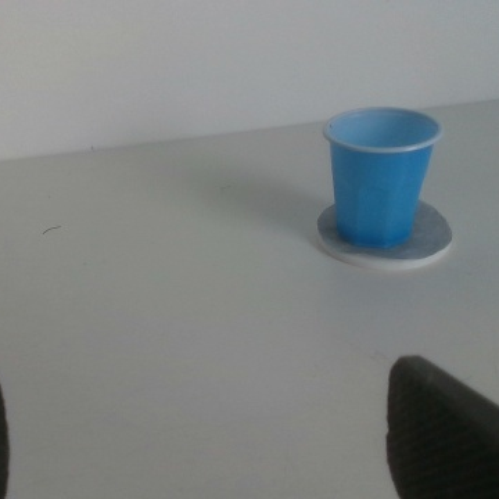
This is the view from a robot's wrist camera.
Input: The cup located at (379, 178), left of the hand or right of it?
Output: right
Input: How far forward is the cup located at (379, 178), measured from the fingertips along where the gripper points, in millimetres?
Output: ~290 millimetres
